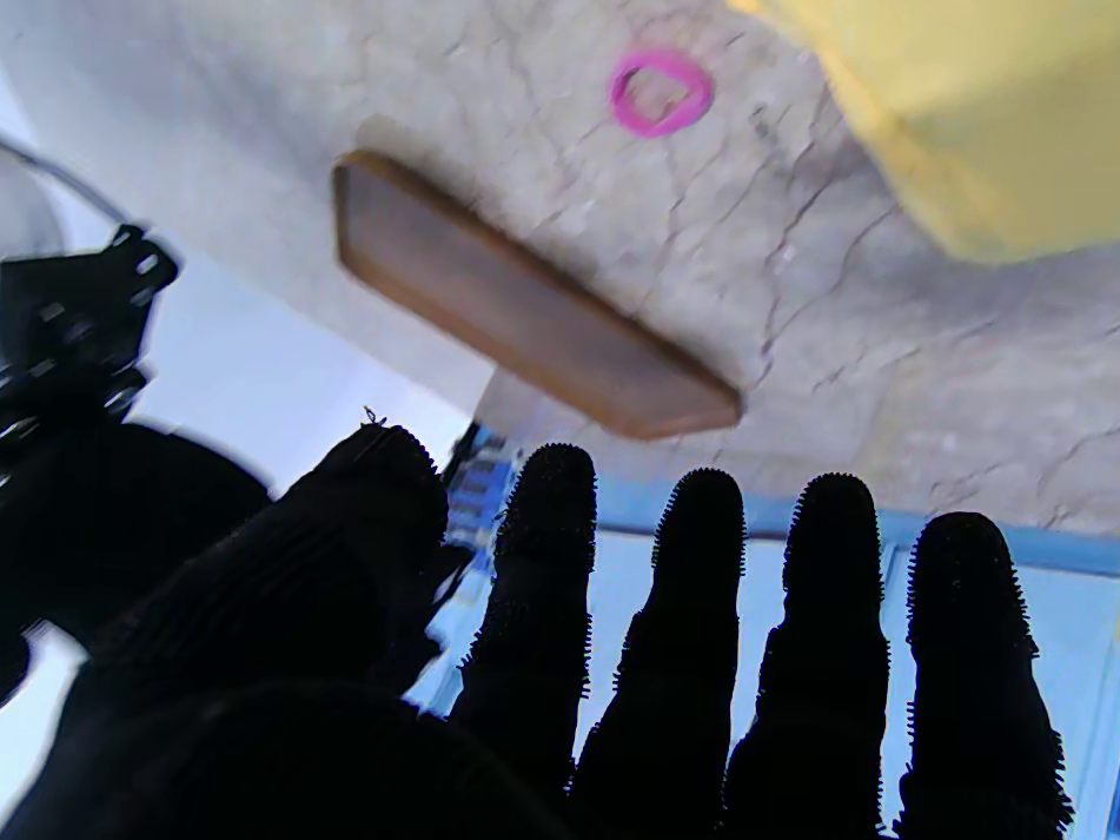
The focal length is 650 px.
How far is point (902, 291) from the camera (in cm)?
28.1
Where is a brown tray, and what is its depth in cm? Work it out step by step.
Position in the image: (530, 299)
Endpoints: (332, 189), (700, 432)
Size in pixels = √((700 − 332)² + (432 − 189)²) = 441 px
Real size ≈ 31.1 cm
Depth = focal length × real size / size in pixels = 650 × 31.1 / 441 = 45.8 cm
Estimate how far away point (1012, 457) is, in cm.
37.1
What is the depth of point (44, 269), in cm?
21.1
